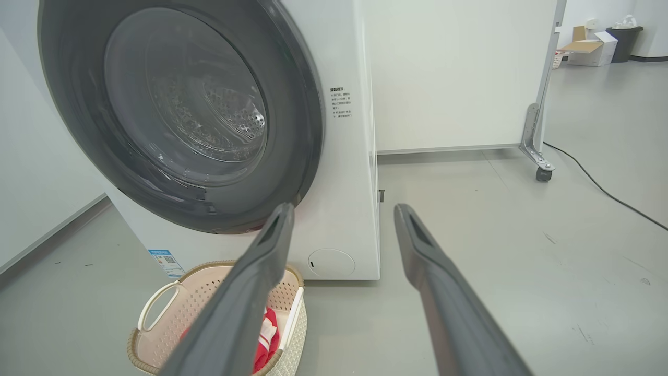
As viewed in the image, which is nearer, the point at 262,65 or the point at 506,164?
the point at 262,65

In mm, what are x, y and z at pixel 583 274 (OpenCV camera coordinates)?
(572, 147, 560)

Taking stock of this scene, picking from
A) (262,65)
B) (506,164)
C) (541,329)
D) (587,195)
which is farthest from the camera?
(506,164)

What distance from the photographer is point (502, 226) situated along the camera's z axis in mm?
728

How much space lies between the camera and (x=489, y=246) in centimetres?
67.9

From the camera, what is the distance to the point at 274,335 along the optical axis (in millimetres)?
522

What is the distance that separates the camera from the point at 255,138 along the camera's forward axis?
0.465 meters

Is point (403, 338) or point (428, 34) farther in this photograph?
point (428, 34)

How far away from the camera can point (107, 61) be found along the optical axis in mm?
405

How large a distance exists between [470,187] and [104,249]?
1.393 meters

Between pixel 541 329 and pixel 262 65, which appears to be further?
pixel 541 329

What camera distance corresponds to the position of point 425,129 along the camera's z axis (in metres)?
1.004

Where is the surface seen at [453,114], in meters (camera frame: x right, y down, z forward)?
(0.456, -0.363, 0.957)

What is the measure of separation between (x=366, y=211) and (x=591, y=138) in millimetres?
1242

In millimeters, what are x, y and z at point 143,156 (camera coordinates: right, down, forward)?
(-377, -107, 495)

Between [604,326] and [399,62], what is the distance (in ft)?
2.978

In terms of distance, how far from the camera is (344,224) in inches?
20.38

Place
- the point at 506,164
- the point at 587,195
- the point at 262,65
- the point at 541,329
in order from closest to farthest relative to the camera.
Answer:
the point at 262,65, the point at 541,329, the point at 587,195, the point at 506,164

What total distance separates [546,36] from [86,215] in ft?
6.806

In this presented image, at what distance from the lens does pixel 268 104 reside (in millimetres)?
389

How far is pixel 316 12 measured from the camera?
0.327m

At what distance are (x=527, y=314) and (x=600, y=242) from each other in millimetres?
333

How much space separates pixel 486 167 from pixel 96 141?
1.185 metres
